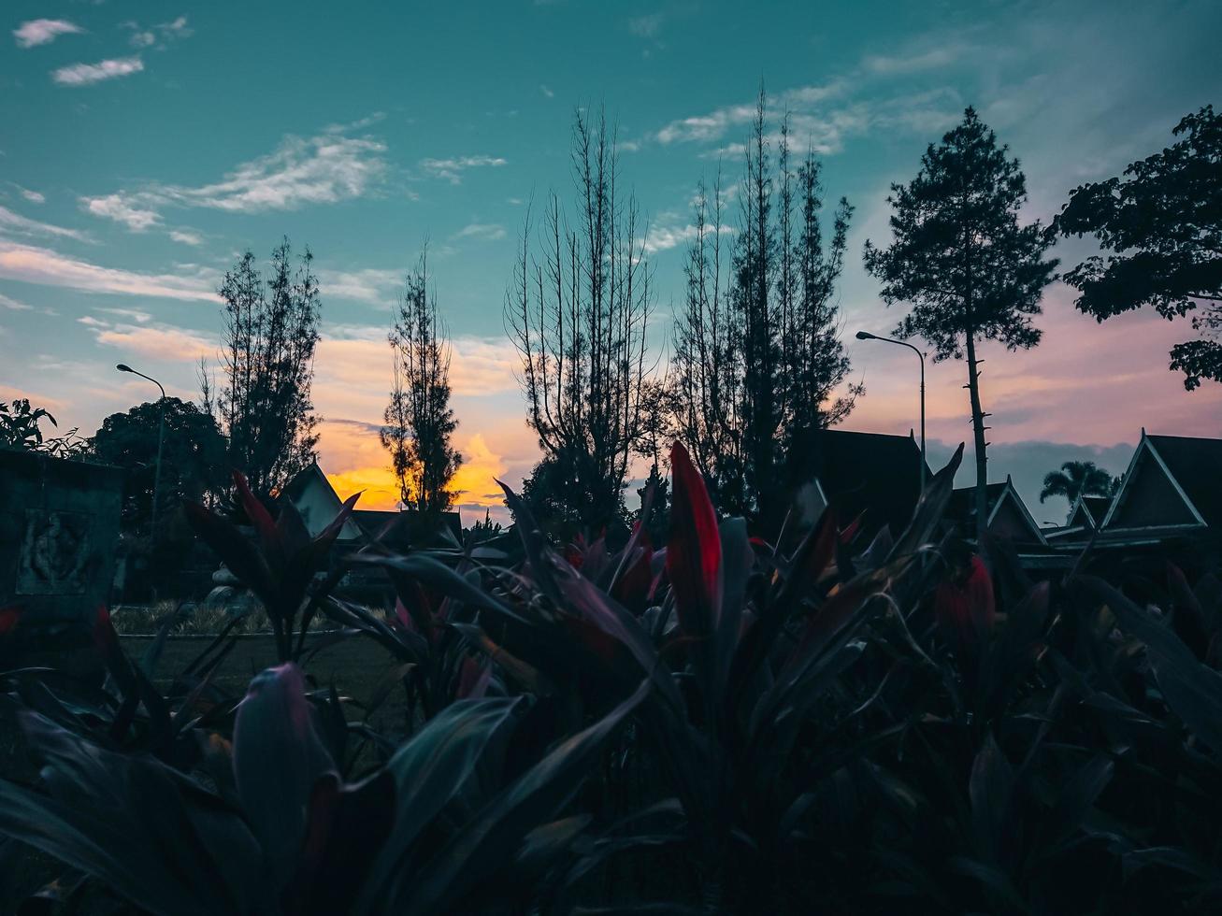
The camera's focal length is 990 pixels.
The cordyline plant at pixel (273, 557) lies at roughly 228 cm from the camera.
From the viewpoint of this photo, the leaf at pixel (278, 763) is 122 cm away.
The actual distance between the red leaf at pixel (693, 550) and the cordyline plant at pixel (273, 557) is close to 116 cm.
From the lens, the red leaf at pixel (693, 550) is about 156 cm away.
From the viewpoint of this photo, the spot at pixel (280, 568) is 228 cm away.
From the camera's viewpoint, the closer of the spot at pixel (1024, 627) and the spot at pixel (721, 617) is the spot at pixel (721, 617).
